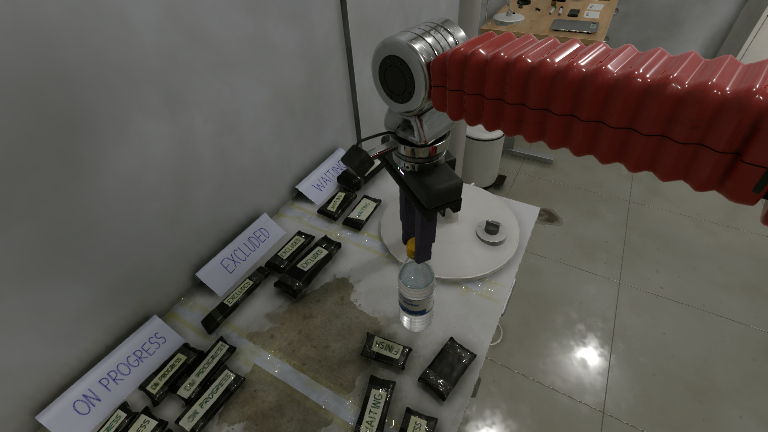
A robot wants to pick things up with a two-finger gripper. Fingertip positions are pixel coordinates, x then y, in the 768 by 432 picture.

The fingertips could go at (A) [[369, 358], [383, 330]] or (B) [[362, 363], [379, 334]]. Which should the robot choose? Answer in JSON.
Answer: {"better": "B", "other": "blocked"}

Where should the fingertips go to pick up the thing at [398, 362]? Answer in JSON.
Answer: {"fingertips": [[372, 367], [389, 337]]}

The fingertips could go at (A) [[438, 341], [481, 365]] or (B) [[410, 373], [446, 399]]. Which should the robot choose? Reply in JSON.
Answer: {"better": "A", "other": "off_balance"}

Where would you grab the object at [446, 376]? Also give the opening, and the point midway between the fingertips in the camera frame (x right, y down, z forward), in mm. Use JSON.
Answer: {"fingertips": [[430, 356], [466, 384]], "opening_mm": 74, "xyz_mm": [110, 265, 619]}

